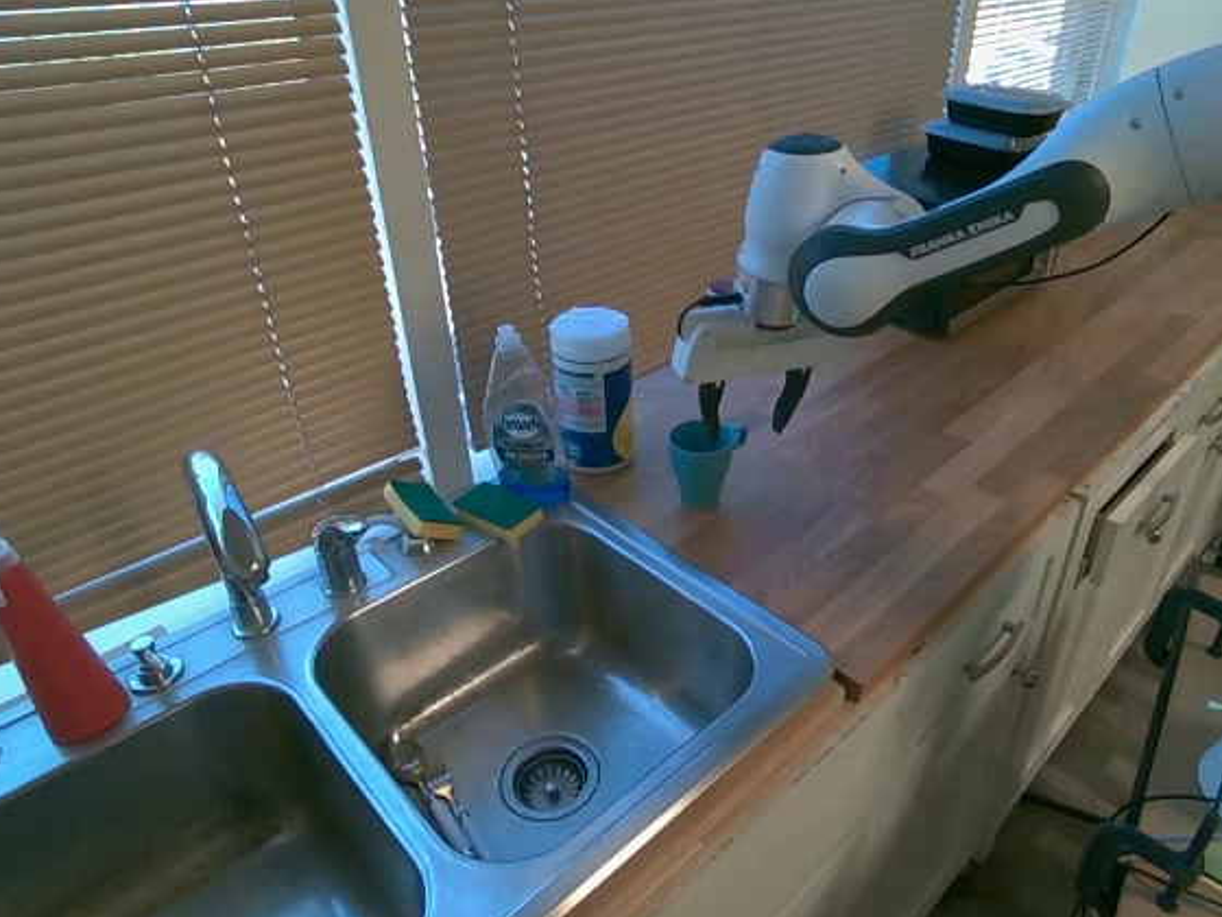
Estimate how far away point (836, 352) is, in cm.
98.0
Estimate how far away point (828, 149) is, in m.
0.801
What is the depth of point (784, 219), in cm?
82.4
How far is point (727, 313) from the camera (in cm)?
90.3
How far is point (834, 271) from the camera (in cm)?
73.6
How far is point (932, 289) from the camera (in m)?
0.722
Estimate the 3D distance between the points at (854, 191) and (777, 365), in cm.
22.0
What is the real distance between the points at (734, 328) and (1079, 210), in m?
0.348
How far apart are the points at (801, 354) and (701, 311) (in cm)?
13.8
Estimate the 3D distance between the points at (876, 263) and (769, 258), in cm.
15.2
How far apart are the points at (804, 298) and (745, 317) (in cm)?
14.9
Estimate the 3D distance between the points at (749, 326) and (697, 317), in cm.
5.7
